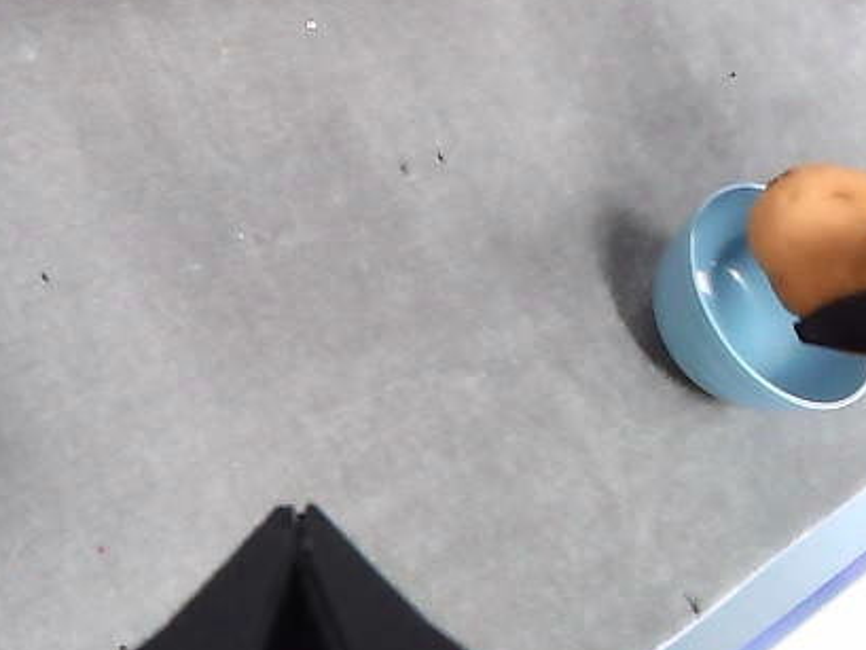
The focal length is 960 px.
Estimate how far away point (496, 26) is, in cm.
54.7
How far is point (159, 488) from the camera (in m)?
0.378
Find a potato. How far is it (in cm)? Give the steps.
Pixel: (837, 236)
Opposite edges: (800, 166), (863, 291)
Size in the image = √((863 − 800)² + (291 − 166)²) = 140 px
Real size ≈ 5.3 cm
Depth = focal length × real size / size in the image = 960 × 5.3 / 140 = 36.3 cm
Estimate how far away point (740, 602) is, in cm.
47.3
